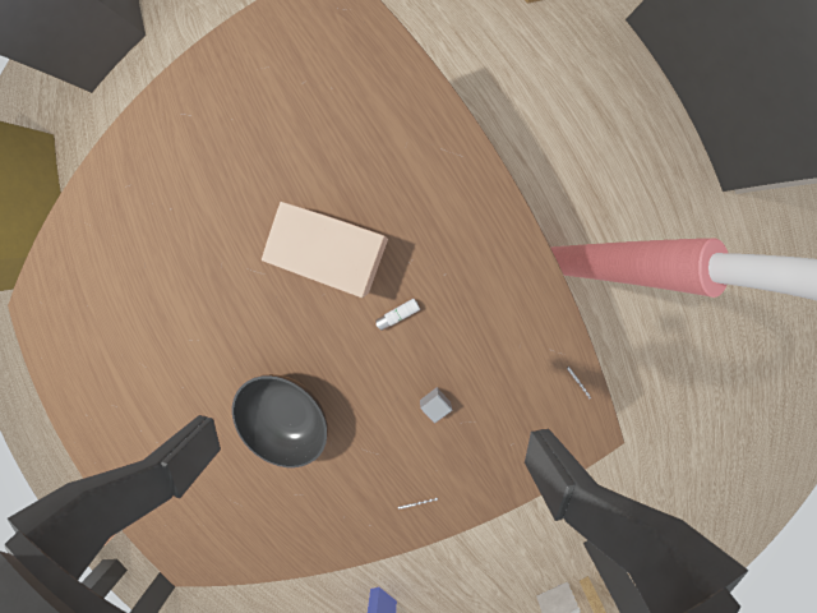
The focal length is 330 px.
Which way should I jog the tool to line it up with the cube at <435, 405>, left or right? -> right
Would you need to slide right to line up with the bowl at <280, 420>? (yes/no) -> no
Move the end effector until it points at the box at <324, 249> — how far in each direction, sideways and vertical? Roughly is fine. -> left 69 millimetres, then up 56 millimetres
